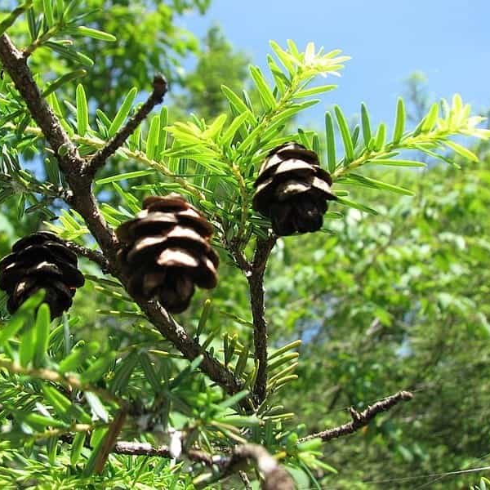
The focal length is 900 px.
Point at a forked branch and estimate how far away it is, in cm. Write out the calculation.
Location: (360, 417)
Edges: (299, 442), (411, 393)
Apparent span = sqrt((411 - 299)^2 + (442 - 393)^2) = 122 px
Actual span: about 2.1 cm
Distance from the camera = focal length * actual span / apparent span = 900 * 2.1 / 122 = 15.5 cm
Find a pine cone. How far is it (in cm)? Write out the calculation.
Location: (167, 252)
Edges: (160, 196), (175, 312)
Apparent span = sqrt((175 - 160)^2 + (312 - 196)^2) = 117 px
Actual span: about 1.8 cm
Distance from the camera = focal length * actual span / apparent span = 900 * 1.8 / 117 = 13.8 cm
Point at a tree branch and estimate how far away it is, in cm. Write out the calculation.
Location: (260, 313)
Edges: (260, 239), (260, 403)
Apparent span = 403 - 239 = 164 px
Actual span: about 3.0 cm
Distance from the camera = focal length * actual span / apparent span = 900 * 3.0 / 164 = 16.5 cm
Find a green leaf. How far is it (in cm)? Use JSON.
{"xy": [42, 336], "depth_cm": 12.3}
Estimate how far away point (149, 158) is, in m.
0.174
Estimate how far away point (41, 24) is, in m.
0.157
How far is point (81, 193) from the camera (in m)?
0.153
